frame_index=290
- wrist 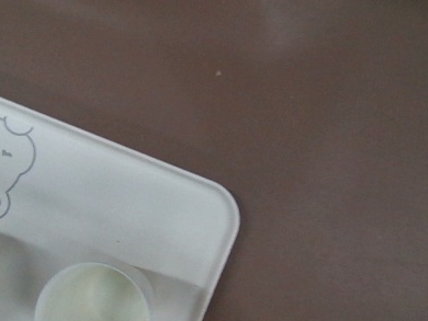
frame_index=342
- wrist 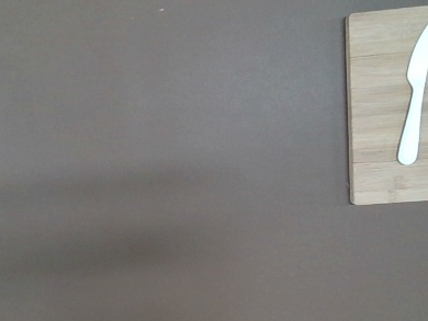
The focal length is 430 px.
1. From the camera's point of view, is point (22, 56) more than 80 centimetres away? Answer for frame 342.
No.
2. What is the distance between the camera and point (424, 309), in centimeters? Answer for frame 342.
58.5
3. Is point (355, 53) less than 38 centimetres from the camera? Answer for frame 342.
No.
